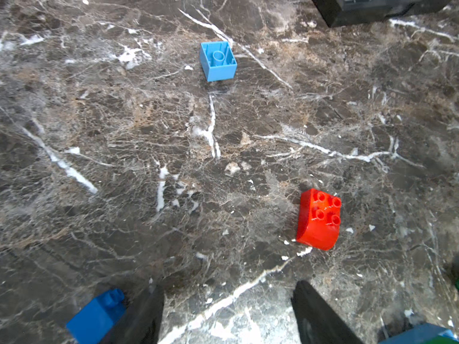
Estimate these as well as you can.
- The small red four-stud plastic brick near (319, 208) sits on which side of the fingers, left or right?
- Right!
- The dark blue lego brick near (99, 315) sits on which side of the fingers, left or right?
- Left!
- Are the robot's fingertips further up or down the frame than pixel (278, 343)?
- The robot's fingertips are further up in the frame.
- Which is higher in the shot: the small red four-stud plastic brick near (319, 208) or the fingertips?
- The small red four-stud plastic brick near (319, 208) is higher in the shot.
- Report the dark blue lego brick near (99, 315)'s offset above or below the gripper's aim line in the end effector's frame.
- It's 1.6 in down.
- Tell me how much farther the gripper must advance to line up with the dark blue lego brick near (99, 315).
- Roughly 0.5 in.
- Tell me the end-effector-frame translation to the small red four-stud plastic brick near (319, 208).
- Move 3.5 in right, 1.0 in down and 3.7 in forward.
